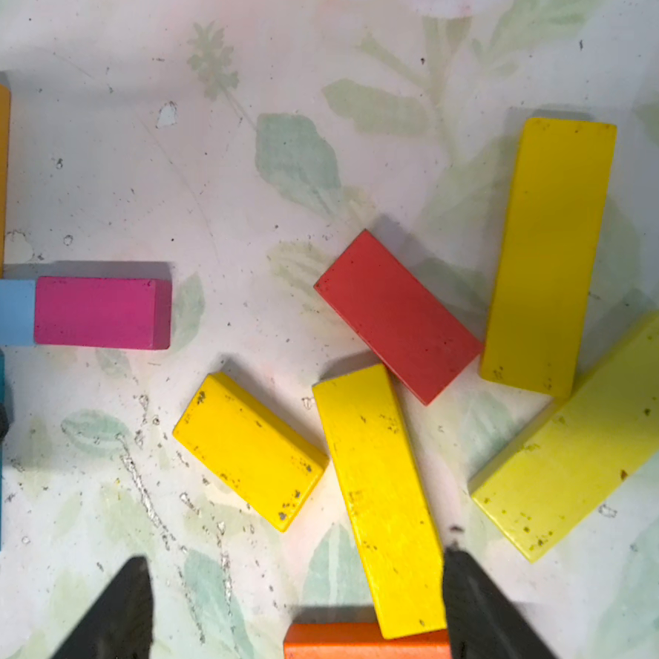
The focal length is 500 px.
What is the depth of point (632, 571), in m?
0.177
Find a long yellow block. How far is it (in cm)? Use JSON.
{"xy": [592, 441], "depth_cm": 17.0}
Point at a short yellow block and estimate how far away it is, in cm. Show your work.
Pixel: (271, 465)
Edge pixels: (190, 403), (307, 496)
Apparent size = sqrt((307 - 190)^2 + (496 - 403)^2) = 149 px
True size: about 5.8 cm
Depth = focal length * true size / apparent size = 500 * 5.8 / 149 = 19.5 cm
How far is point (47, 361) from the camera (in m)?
0.242
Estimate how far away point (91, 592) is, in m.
0.230
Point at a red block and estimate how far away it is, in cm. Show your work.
Pixel: (424, 344)
Edge pixels: (337, 258), (455, 376)
Apparent size = sqrt((455 - 337)^2 + (376 - 258)^2) = 167 px
True size: about 5.9 cm
Depth = focal length * true size / apparent size = 500 * 5.9 / 167 = 17.7 cm
